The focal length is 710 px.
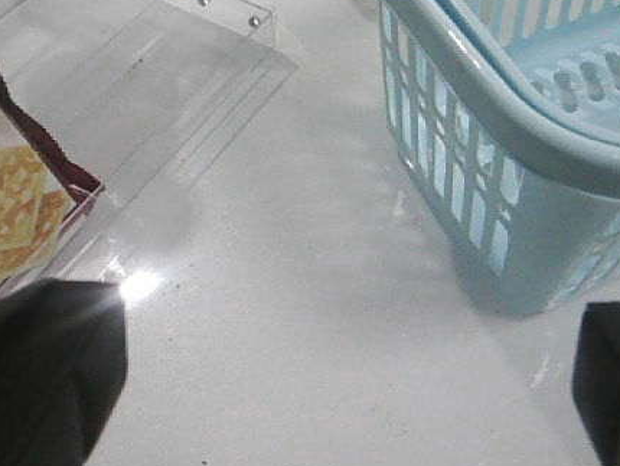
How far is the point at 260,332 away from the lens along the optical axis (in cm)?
39.6

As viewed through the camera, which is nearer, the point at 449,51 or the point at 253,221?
the point at 449,51

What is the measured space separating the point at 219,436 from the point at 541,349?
0.174 m

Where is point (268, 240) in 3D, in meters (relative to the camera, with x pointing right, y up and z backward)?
(-0.024, -0.004, -0.426)

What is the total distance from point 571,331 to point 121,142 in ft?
0.989

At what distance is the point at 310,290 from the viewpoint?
16.01 inches

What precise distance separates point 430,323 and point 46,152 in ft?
0.750

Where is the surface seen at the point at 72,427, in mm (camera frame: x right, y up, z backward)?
(-28, -23, -89)

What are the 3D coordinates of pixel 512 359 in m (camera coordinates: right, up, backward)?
(0.108, -0.068, -0.379)

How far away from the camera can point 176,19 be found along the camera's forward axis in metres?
0.531

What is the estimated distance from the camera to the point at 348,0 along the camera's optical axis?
0.533m

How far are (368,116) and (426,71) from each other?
0.139 m

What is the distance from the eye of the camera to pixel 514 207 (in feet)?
1.010

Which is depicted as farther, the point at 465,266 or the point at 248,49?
the point at 248,49

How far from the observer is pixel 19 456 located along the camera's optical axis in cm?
7.5

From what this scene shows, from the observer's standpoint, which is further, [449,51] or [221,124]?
[221,124]

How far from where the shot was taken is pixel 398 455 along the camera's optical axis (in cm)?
35.8

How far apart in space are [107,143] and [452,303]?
0.244m

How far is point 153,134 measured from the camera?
1.549 ft

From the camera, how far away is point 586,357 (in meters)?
0.099

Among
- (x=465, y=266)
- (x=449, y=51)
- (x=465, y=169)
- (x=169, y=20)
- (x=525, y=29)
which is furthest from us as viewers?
(x=169, y=20)

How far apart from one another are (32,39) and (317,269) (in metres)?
0.285

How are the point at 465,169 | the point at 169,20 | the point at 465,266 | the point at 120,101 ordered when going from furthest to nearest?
1. the point at 169,20
2. the point at 120,101
3. the point at 465,266
4. the point at 465,169
